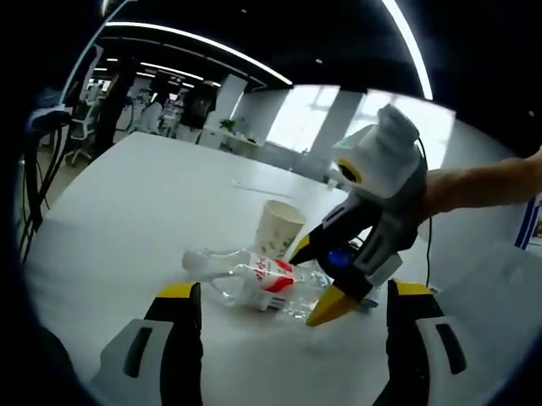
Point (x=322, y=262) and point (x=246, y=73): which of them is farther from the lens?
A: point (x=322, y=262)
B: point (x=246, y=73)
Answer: B
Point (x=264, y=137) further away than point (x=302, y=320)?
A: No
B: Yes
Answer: B
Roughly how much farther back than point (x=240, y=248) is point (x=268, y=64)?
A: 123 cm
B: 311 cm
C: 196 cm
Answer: B
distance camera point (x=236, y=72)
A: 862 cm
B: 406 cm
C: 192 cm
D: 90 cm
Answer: B
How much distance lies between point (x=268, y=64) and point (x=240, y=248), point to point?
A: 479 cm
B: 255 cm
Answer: A
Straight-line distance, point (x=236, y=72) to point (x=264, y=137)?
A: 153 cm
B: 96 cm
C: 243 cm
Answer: C
